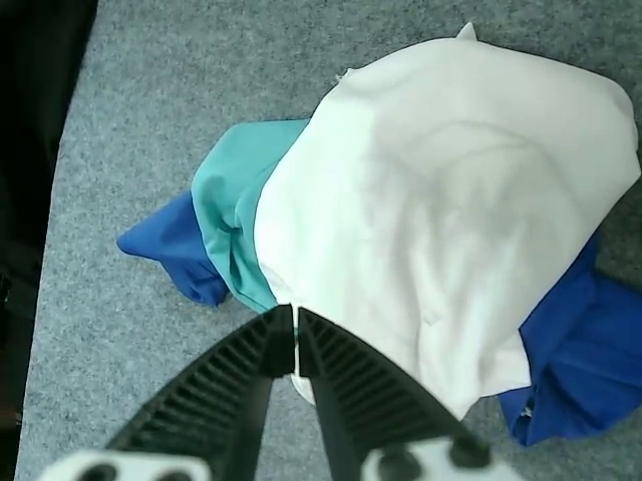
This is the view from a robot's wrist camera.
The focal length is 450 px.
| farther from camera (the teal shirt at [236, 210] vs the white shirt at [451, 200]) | The teal shirt. |
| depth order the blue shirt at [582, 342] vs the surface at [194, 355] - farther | The surface at [194, 355]. |
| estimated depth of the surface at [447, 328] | 23.5 cm. |
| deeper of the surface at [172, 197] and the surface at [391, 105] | The surface at [172, 197]. |
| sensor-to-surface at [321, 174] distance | 24.8 cm. |
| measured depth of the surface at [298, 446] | 31.7 cm. |
